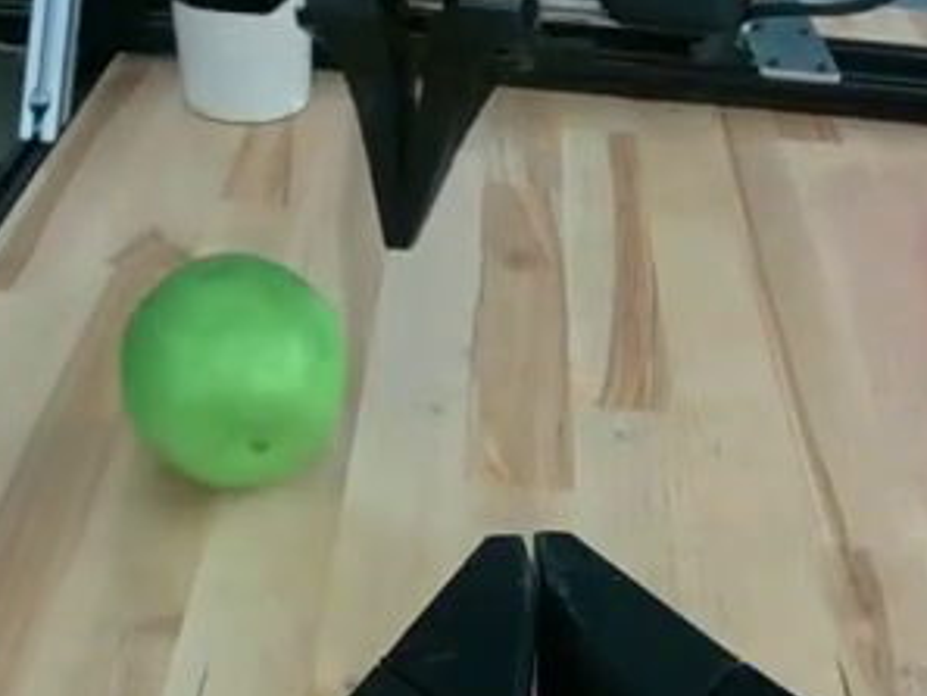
Prompt: Looking at this photo directly, which side of the picture is the green apple on, left or right?
Response: left

Prompt: Which way should the green apple slide to get closer to the centre of the photo, right or left?
Response: right

